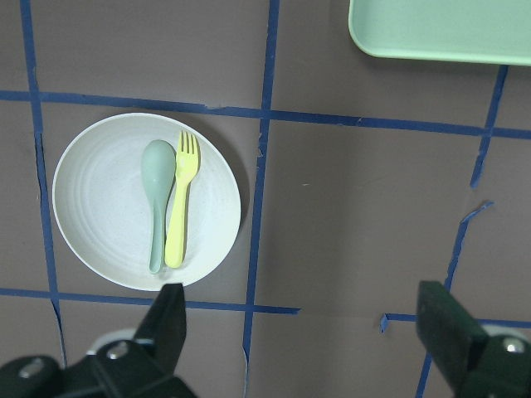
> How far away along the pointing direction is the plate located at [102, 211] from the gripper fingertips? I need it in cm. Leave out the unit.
27.1
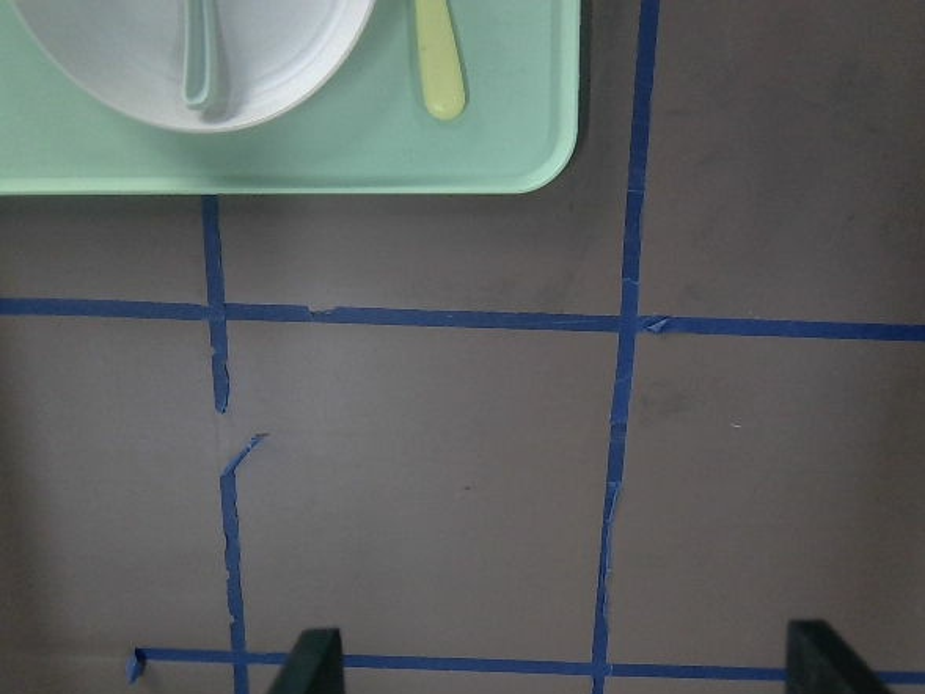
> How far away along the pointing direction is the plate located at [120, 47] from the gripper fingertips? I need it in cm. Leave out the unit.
24.0
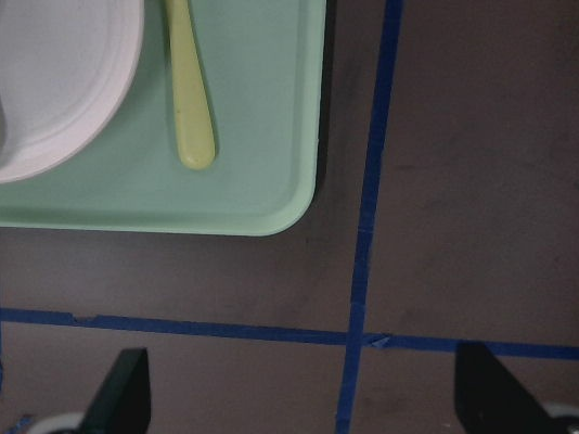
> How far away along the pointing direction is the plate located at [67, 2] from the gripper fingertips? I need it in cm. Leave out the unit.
13.8
